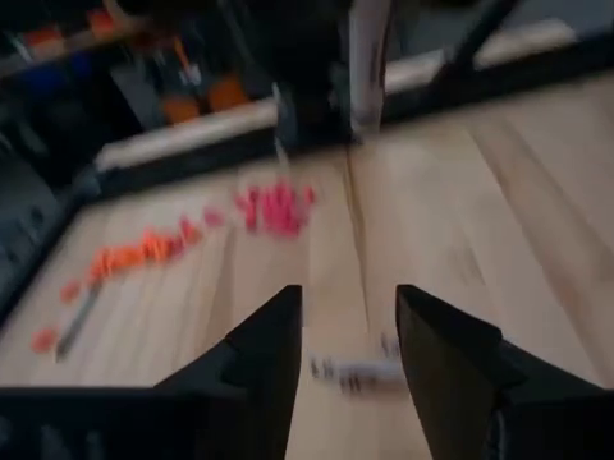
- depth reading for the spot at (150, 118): 120.9 inches
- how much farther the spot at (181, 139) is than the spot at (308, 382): 14.4 inches
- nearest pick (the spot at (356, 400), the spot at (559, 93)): The spot at (356, 400)
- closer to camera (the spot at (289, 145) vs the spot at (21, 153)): The spot at (289, 145)
